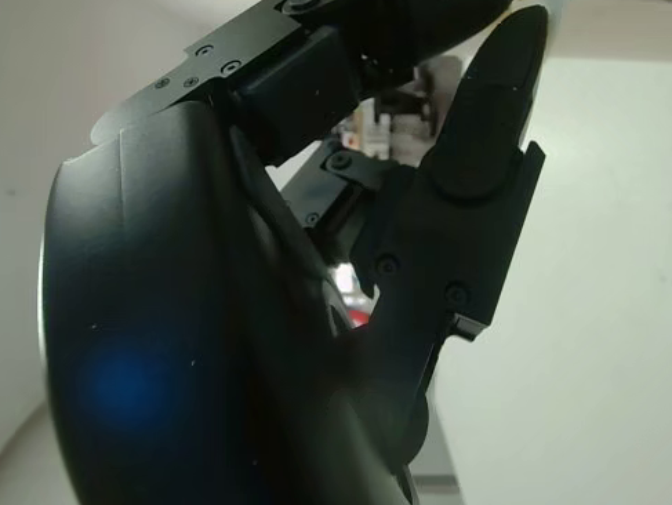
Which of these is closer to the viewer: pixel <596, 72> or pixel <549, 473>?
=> pixel <596, 72>
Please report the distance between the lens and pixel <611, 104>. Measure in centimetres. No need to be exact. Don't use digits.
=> twenty-six centimetres
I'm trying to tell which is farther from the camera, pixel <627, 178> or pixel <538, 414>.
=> pixel <538, 414>
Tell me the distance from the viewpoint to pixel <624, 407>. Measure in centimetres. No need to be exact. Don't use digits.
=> twenty-eight centimetres
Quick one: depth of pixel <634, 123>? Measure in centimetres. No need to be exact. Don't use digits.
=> twenty-four centimetres
